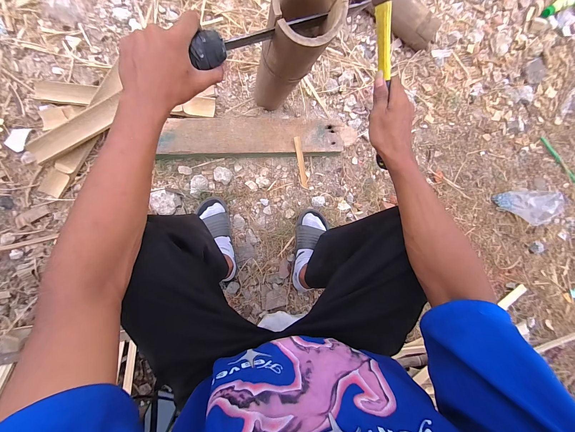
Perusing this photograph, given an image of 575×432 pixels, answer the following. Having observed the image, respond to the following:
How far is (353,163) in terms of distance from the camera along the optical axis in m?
0.866

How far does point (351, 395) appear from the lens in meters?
0.271

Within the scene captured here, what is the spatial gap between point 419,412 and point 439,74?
1.049 metres

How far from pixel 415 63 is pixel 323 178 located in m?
0.528

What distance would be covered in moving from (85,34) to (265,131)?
0.671 m

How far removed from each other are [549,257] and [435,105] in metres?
0.710

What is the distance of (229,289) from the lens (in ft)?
2.636

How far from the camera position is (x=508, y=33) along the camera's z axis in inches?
37.21

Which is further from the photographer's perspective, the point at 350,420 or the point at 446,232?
the point at 446,232

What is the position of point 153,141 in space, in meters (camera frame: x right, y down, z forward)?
(-0.162, -0.091, 0.304)

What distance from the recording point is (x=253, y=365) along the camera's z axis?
0.318m

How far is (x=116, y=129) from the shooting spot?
0.938 feet

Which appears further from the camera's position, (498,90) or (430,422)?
(498,90)

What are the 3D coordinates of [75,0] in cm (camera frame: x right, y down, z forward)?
(-68.8, -69.8, 81.5)

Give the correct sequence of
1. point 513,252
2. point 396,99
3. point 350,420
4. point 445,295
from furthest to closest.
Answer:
point 513,252, point 396,99, point 445,295, point 350,420

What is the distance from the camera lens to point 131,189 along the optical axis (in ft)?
0.913

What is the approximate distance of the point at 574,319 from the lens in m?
0.945

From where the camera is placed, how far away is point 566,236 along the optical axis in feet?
3.102

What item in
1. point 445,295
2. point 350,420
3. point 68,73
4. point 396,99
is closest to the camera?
point 350,420

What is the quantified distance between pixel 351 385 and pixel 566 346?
1187mm

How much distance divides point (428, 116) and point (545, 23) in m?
0.599

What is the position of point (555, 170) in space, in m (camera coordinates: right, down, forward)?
(1.011, -0.170, 0.946)

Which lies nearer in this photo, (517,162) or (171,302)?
(171,302)
